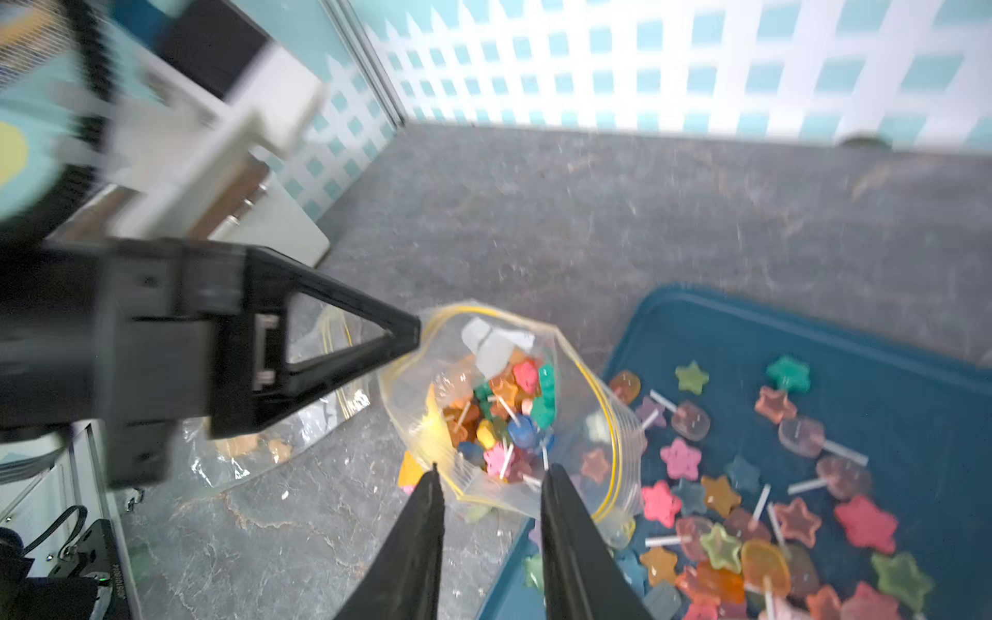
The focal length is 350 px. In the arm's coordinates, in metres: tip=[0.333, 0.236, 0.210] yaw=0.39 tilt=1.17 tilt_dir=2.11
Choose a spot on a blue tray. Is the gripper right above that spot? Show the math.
Blue tray: pixel (900, 403)
Going straight down, the gripper lands at: (584, 563)
Offset right in the image ≈ 0.216 m
Offset up in the image ≈ 0.076 m
Image right, in the arm's axes = (cos(yaw), sin(yaw)) = (cos(0.39), sin(0.39)) = (0.925, 0.380)
Image up, in the arm's axes = (-sin(yaw), cos(yaw)) = (-0.380, 0.925)
Move = offset right × image right + offset up × image up = 0.216 × (0.925, 0.380) + 0.076 × (-0.380, 0.925) = (0.171, 0.152) m
Goal = tip + move = (0.333, 0.236) + (0.171, 0.152) = (0.504, 0.388) m
Distance to move = √(0.171² + 0.152²) = 0.229 m
Lined up (within 0.02 m)? 0.229 ≥ 0.02, so no
